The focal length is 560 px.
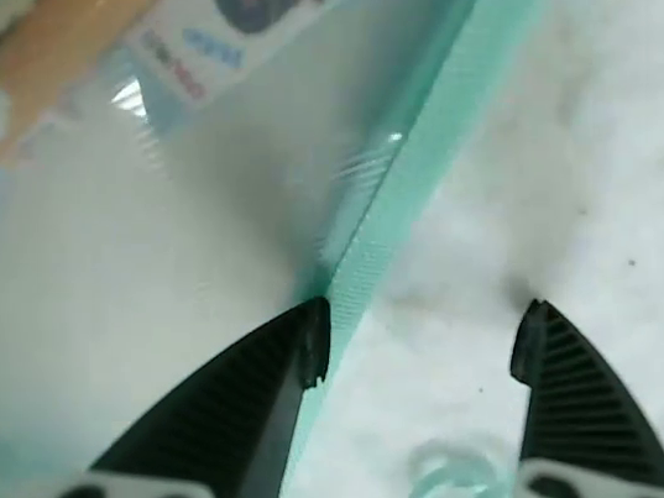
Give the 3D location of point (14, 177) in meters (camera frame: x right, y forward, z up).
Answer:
(-0.074, 0.135, 0.017)

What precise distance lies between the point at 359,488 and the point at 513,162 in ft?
0.361

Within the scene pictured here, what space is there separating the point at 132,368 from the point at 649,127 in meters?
0.140

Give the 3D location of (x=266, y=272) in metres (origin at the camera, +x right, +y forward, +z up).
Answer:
(-0.016, 0.136, -0.006)

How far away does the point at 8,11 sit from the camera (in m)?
0.110

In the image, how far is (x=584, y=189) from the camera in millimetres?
109

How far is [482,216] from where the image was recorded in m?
0.117

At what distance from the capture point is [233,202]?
12.9cm

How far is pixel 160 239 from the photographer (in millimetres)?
137

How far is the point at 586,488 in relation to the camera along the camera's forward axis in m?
0.077

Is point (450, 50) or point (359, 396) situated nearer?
point (450, 50)

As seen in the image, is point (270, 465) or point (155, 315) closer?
point (270, 465)

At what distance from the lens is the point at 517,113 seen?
0.106 m

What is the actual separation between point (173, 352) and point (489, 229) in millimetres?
90

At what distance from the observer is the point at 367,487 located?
0.549ft

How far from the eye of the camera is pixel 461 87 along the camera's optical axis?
0.110 m

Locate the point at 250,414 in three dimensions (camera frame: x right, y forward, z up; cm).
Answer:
(-1.4, 9.8, -2.9)

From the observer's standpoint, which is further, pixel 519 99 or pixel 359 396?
pixel 359 396

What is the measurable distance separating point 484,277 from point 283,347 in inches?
1.87

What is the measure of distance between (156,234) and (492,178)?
7.9 centimetres

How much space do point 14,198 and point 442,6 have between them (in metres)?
0.108
